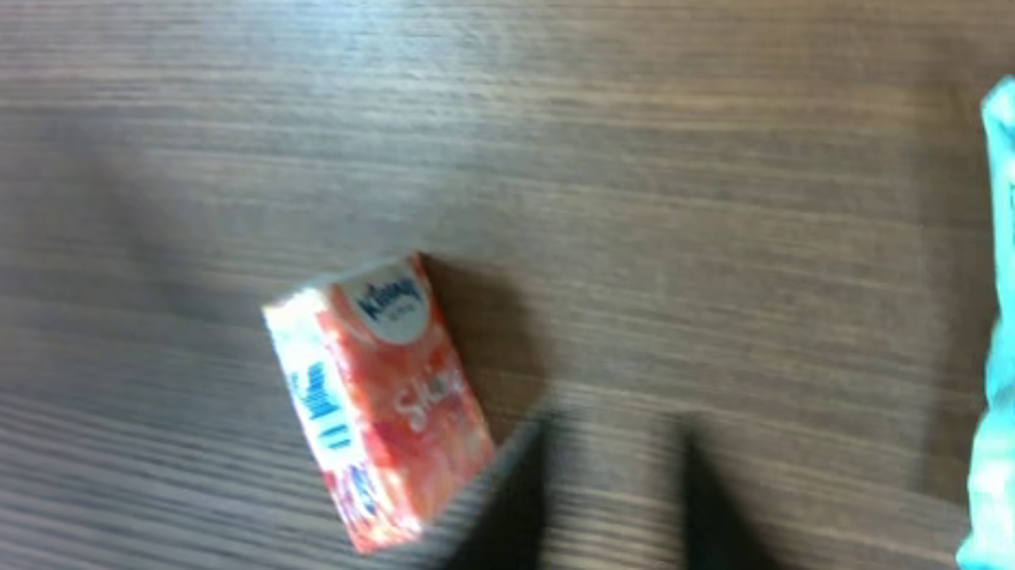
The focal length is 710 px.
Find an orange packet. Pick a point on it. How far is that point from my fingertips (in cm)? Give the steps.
Where the fingertips would meet: at (612, 445), depth ~ 9.5 cm
Orange packet: at (390, 416), depth ~ 19.2 cm
Ahead = object depth - fingertip depth = 19.2 - 9.5 = 9.7 cm
Right of the fingertips ~ -6.1 cm
Down from the fingertips ~ 2.8 cm
Total distance = sqrt(ahead**2 + right**2 + down**2) = sqrt(9.7**2 + (-6.1)**2 + 2.8**2) = 11.8 cm
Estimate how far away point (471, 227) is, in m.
0.231
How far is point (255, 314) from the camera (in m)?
0.257
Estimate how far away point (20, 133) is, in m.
0.277
